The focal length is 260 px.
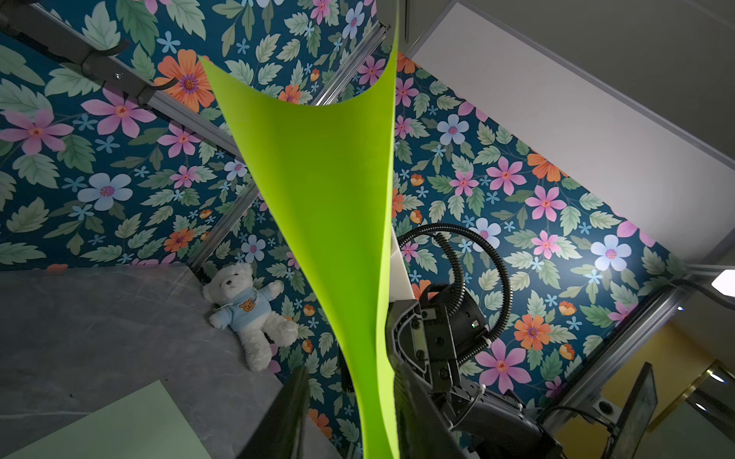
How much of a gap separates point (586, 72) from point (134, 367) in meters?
1.333

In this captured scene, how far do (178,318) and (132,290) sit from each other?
4.70 inches

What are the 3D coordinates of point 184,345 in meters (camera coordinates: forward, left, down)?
(0.610, 0.405, 0.255)

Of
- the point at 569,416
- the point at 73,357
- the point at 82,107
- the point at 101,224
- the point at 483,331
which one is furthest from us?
the point at 569,416

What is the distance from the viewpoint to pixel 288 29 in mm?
569

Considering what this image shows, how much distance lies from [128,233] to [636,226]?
4.174ft

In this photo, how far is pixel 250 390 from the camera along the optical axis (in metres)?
0.649

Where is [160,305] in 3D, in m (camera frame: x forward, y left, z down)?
(0.648, 0.491, 0.176)

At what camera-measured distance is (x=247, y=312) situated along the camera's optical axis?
75.3 cm

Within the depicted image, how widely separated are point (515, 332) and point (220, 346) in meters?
0.794

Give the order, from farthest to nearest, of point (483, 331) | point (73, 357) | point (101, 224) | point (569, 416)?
point (569, 416) → point (101, 224) → point (73, 357) → point (483, 331)

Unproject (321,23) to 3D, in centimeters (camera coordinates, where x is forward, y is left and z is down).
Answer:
(62.3, 8.2, -47.3)

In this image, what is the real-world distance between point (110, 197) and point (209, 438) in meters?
0.501

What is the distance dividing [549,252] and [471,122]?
402 mm

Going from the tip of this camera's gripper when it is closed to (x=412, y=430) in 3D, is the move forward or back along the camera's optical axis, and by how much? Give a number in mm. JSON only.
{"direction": "back", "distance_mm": 27}

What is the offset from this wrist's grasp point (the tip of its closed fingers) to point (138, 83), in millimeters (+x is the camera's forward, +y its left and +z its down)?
(307, 341, -268)

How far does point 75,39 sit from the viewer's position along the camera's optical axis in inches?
12.72

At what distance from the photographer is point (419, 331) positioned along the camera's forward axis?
0.710 feet

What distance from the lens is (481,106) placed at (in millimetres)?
754

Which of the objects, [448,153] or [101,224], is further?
[448,153]

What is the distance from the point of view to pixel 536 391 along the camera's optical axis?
26.52 inches

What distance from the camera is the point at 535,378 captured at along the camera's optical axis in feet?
2.219

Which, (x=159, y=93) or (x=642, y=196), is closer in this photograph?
(x=159, y=93)

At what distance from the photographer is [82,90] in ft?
1.284

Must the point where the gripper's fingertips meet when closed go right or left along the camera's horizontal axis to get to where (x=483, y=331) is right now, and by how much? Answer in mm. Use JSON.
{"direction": "right", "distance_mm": 162}

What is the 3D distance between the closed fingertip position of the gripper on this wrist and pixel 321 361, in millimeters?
792

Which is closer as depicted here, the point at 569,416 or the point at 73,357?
the point at 73,357
